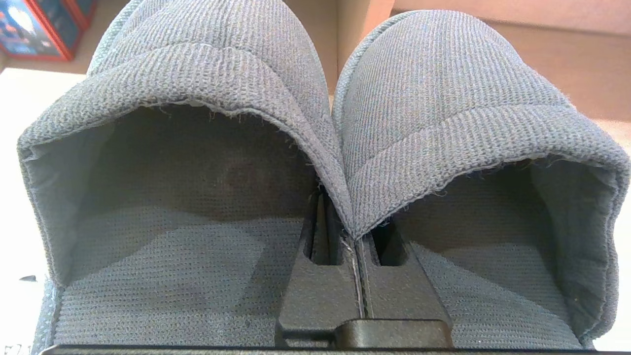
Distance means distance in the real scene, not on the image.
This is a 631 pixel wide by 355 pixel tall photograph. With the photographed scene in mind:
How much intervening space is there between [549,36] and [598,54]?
0.565 feet

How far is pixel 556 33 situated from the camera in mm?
1082

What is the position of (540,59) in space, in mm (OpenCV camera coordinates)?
(741, -390, 1032)

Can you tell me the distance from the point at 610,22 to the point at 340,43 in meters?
0.980

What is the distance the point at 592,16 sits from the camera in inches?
41.20

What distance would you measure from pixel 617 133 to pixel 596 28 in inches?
16.76

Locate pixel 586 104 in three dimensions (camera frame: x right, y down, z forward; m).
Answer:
(0.846, -0.229, 0.975)

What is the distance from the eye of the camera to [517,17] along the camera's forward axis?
1058 mm

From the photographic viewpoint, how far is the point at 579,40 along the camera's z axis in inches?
42.42

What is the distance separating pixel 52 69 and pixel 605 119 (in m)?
1.521

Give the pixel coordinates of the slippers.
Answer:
(325, 148)

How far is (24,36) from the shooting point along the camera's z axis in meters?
0.697

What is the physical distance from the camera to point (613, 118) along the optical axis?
0.968 meters

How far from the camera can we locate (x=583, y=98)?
0.984 meters

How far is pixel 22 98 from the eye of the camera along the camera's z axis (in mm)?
712
